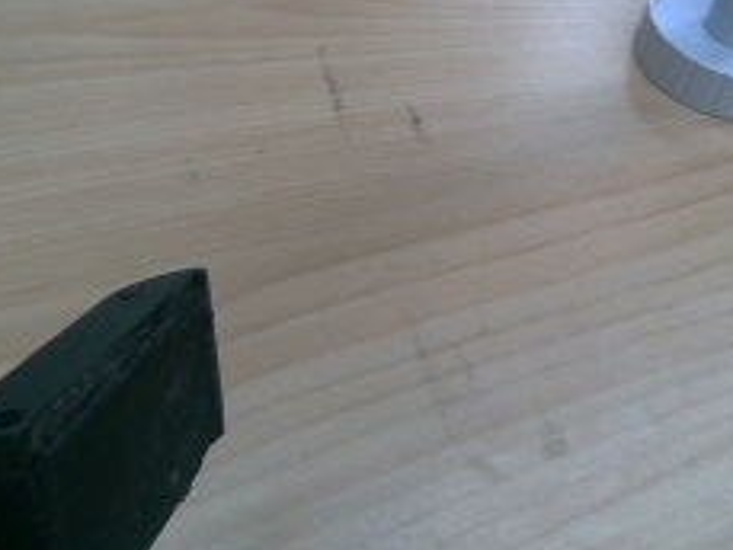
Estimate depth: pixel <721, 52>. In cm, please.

20.2 centimeters

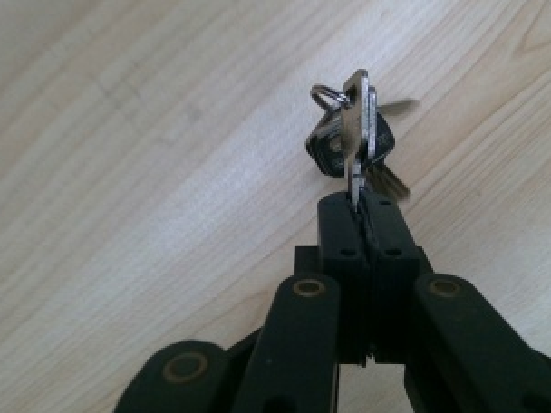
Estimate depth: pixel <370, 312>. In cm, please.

8.1 centimeters

